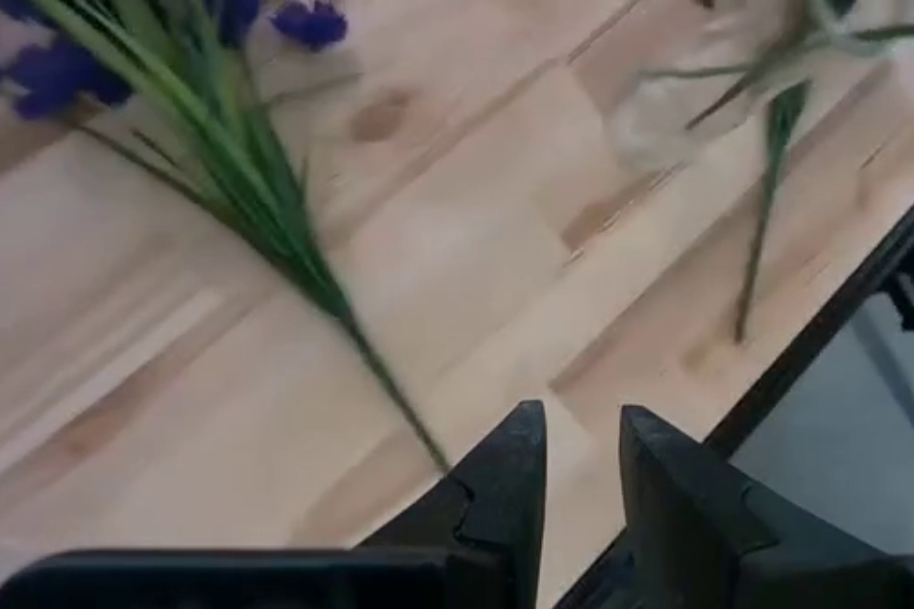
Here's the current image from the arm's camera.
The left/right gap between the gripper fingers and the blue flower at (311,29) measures 11.0 cm left.
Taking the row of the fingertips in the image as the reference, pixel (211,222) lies above it.
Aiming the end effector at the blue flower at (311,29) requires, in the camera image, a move up.
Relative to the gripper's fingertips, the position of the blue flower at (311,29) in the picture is higher.
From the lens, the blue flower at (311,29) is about 25.8 cm away.
